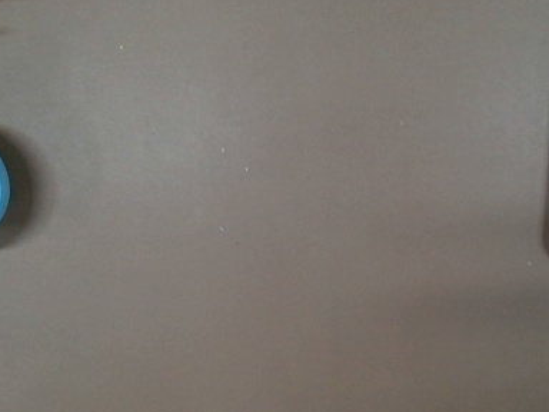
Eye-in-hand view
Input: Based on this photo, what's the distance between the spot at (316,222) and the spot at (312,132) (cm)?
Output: 9.7 cm.
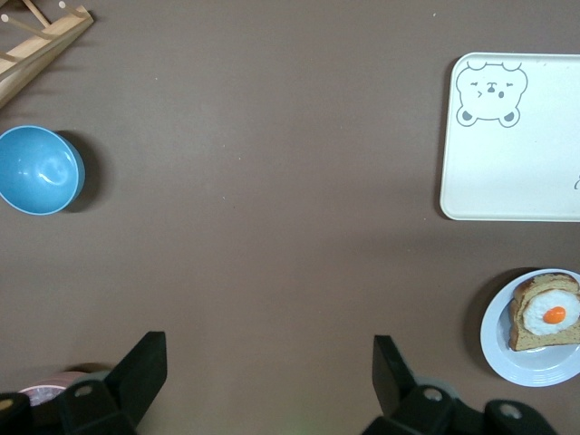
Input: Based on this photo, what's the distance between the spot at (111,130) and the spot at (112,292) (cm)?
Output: 28.1 cm.
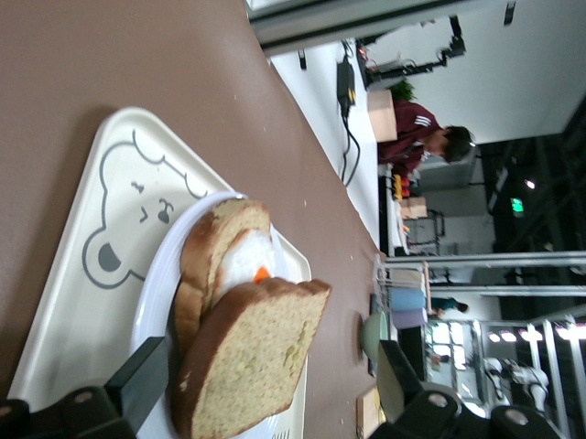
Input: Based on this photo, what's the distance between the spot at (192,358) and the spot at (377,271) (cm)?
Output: 108.2 cm.
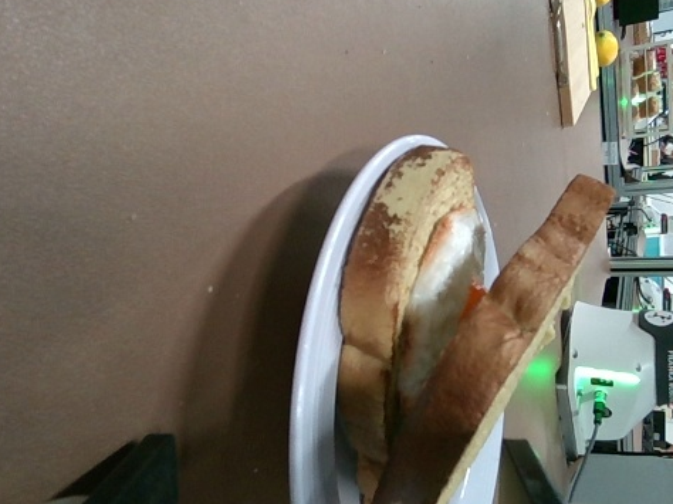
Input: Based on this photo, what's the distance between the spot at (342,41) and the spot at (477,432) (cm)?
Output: 17.2 cm.
